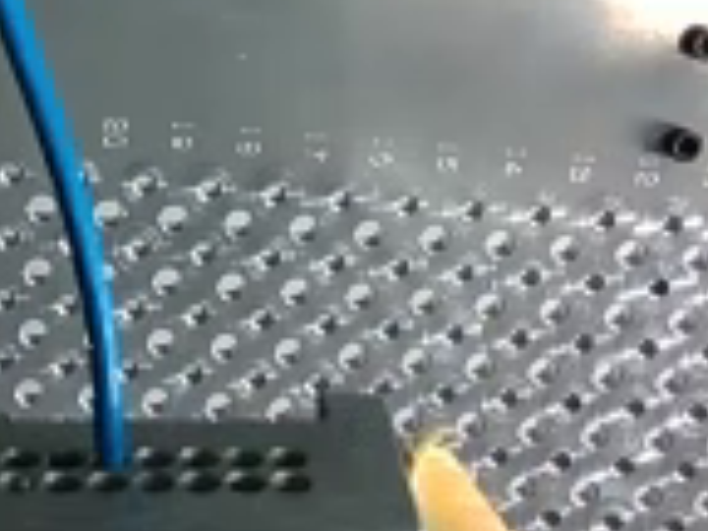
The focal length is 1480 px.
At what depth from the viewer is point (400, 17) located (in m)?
0.437

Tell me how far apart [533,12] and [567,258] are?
0.252 feet

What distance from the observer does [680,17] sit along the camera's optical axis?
1.479ft

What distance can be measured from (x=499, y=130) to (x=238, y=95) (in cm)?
7.8

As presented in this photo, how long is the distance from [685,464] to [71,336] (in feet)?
0.662

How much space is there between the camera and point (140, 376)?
1.503ft

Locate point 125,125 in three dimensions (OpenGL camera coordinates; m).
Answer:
(-0.067, 0.042, -0.434)

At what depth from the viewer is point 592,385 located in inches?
18.95

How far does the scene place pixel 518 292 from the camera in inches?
18.44

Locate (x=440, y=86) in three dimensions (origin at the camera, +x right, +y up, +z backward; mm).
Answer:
(25, 53, -445)

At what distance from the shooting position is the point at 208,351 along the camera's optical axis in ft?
1.506

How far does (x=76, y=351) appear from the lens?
1.481ft

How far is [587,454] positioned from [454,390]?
49 millimetres

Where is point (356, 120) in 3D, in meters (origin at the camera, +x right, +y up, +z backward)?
(0.001, 0.043, -0.445)

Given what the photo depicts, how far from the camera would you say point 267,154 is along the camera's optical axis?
44.4 centimetres

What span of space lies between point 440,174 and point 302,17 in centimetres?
6.4

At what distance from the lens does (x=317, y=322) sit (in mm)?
462
